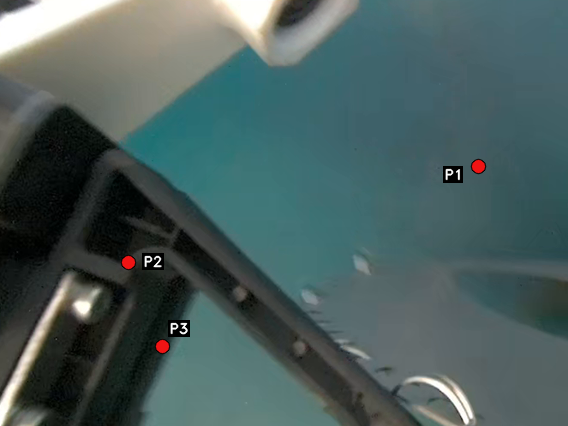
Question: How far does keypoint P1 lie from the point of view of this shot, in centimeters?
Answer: Around 26.3 centimetres

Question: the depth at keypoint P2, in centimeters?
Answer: Around 11.5 centimetres

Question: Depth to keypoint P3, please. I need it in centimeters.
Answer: Around 12.9 centimetres

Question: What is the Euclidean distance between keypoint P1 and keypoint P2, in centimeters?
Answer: Around 19.2 centimetres

